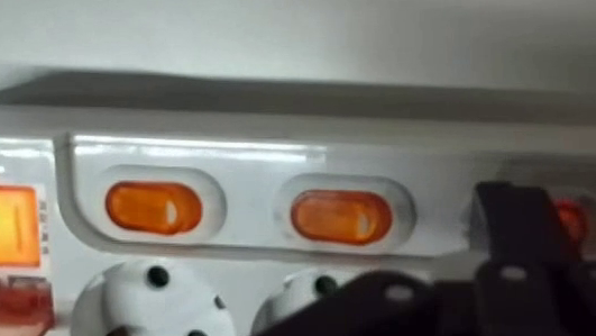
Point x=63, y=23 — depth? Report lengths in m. about 0.220 meters
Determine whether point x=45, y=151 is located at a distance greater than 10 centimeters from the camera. yes
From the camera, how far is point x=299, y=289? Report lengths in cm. about 19.4 centimeters
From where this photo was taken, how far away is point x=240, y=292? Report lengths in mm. about 188 millimeters
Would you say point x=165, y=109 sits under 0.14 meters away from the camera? no
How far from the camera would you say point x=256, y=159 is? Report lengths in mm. about 182 millimeters
